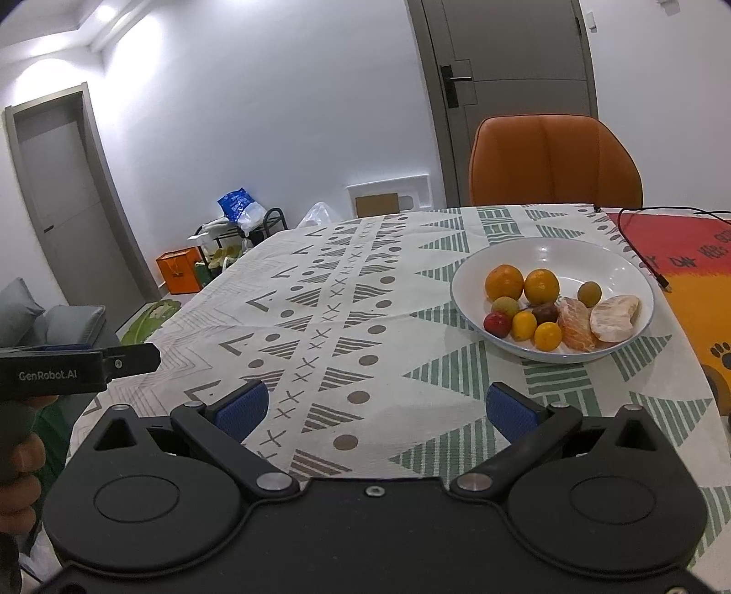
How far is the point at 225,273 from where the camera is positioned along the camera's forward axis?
2.003 feet

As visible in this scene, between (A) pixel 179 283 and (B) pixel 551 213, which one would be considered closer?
(B) pixel 551 213

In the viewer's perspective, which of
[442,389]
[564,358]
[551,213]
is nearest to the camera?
[564,358]

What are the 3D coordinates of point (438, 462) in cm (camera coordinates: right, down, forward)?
(4.3, 11.0, 21.2)

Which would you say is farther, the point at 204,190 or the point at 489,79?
the point at 204,190

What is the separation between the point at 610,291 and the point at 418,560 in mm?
359

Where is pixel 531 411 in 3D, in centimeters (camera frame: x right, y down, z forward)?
(4.8, 3.4, 9.3)

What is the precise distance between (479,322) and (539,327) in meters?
0.06

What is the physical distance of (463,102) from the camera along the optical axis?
1.48m

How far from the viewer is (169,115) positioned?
1.81 metres

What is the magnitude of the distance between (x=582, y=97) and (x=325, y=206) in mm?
1542

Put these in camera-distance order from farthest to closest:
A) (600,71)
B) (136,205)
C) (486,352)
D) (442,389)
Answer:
(136,205) > (600,71) > (486,352) > (442,389)

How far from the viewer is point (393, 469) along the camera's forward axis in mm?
215

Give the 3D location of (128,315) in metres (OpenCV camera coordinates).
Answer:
(-2.081, 0.112, 2.322)

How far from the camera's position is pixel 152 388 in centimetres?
34.0

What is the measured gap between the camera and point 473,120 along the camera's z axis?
1.52 m

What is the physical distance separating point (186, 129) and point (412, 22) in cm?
160.5

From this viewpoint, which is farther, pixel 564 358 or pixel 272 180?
pixel 272 180

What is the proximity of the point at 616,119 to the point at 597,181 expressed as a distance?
860 millimetres

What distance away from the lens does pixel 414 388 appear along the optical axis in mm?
277

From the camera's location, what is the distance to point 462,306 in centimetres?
30.4

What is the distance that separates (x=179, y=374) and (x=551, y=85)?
188.3cm

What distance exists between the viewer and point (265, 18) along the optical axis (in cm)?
137.0
